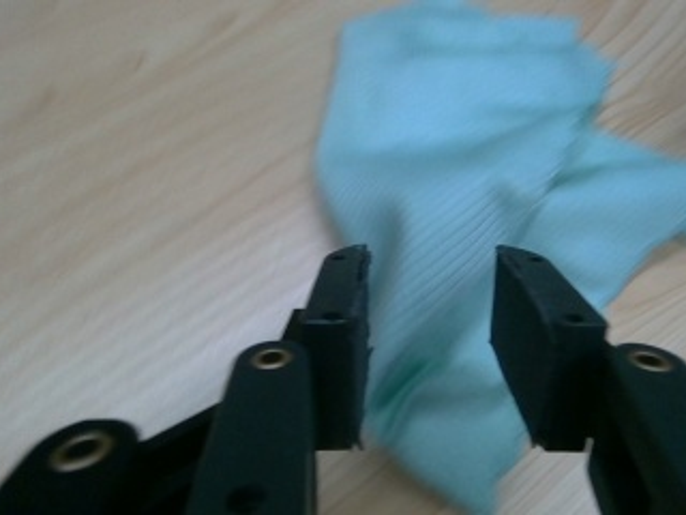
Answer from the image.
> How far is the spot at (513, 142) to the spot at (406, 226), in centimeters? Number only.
6.4
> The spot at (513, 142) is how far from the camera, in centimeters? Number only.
18.1
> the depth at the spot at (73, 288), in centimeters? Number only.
17.3
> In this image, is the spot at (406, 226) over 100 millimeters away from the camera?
yes
